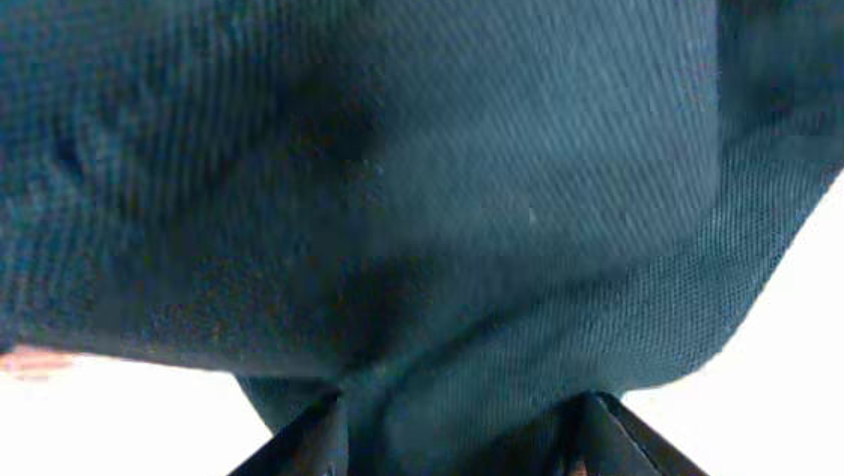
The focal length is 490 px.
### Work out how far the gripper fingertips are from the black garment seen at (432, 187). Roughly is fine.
5 centimetres

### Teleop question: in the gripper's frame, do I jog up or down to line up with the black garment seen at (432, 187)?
up

